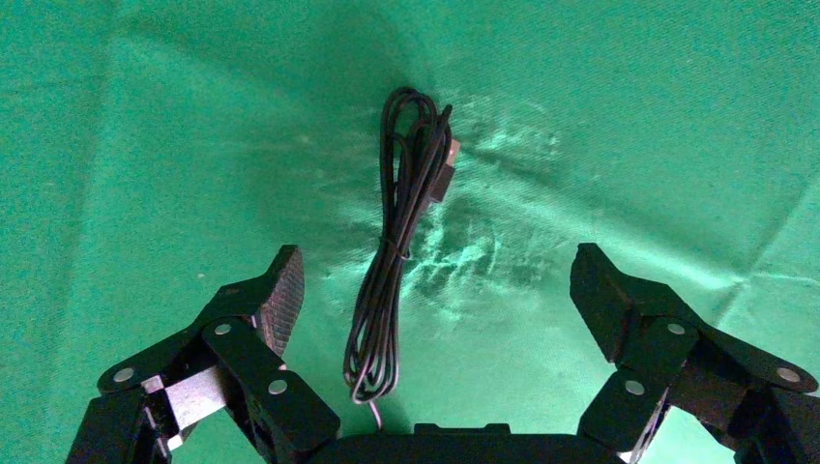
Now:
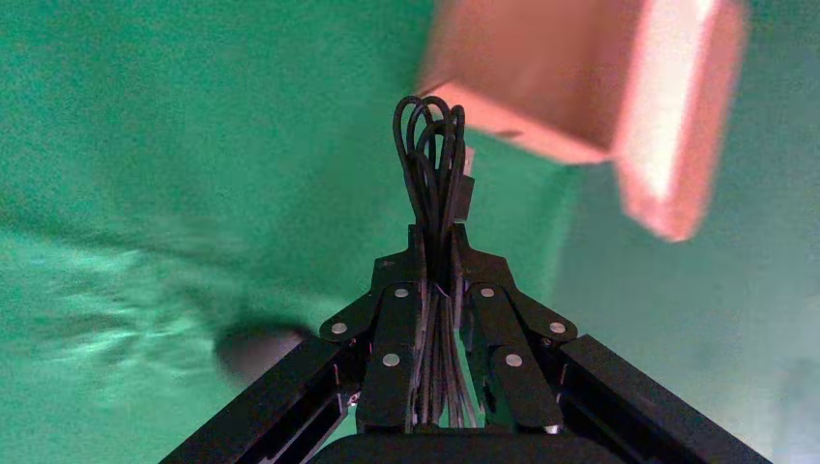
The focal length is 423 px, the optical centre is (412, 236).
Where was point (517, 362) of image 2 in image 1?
on the gripper
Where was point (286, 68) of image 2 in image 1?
out of view
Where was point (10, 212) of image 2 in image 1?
[254, 61]
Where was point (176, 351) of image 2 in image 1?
[443, 287]
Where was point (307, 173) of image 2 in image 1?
[665, 28]
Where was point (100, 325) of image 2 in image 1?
[354, 240]
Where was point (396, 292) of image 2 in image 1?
on the gripper
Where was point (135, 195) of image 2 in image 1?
[416, 47]
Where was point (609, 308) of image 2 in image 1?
out of view
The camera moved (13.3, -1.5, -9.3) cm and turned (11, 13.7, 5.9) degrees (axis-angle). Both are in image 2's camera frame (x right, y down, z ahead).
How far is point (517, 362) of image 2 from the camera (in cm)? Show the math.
In image 1: it moves with the camera, so can't triangulate
Depth ≈ 8.7 cm
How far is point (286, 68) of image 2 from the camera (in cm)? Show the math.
In image 1: out of view, so can't triangulate
Depth ≈ 30.4 cm
